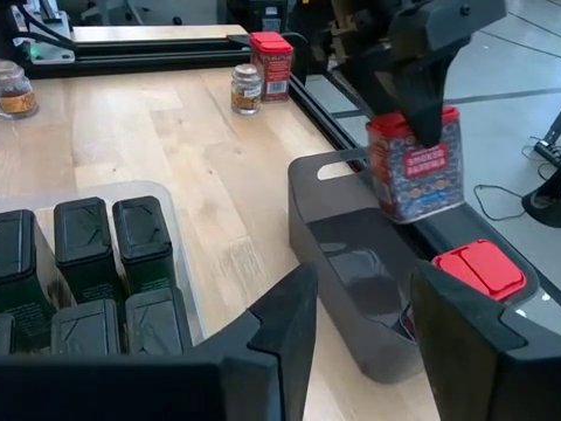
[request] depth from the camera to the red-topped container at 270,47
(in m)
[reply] Looks like 0.517 m.
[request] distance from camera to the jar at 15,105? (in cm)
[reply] 43.4 cm from the camera.
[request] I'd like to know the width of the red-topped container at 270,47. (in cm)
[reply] Looks like 5.0 cm.
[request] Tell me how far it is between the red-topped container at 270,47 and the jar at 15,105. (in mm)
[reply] Roughly 315 mm.
